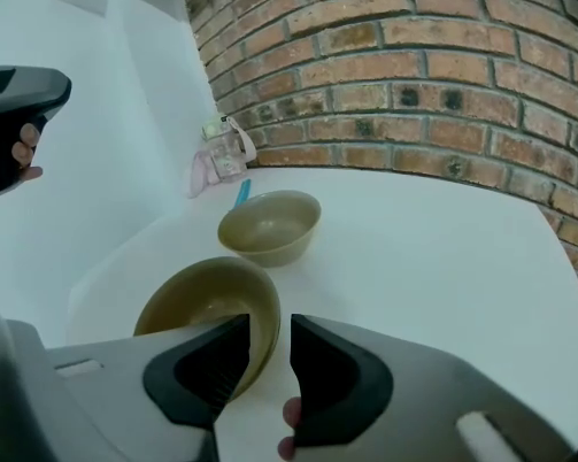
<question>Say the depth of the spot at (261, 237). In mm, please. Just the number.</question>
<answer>228</answer>
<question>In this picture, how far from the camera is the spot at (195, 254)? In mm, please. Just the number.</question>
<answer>241</answer>
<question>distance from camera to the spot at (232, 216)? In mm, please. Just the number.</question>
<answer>213</answer>
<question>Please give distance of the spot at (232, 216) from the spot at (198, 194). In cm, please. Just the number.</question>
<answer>31.3</answer>
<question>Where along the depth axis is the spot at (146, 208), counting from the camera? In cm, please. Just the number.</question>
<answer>37.4</answer>
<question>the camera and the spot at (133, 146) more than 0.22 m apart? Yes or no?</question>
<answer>Yes.</answer>
